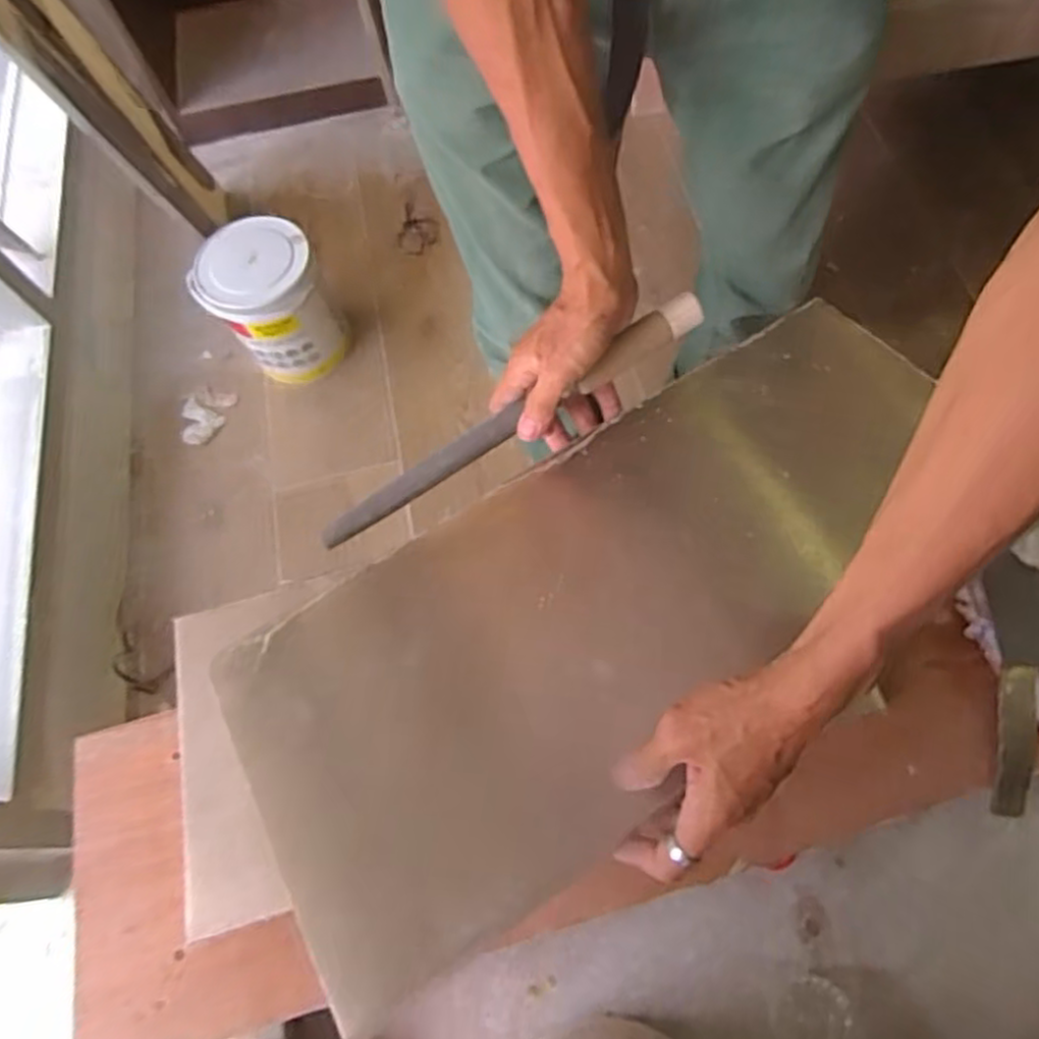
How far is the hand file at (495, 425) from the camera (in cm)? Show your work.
Opposite edges: (323, 533), (699, 304)
Actual size ≈ 31.5 cm
Size in pixels = √((699 − 323)² + (533 − 304)²) = 440 px
Focal length ≈ 740 px
Distance from the camera = focal length × actual size / size in pixels = 740 × 31.5 / 440 = 53.0 cm
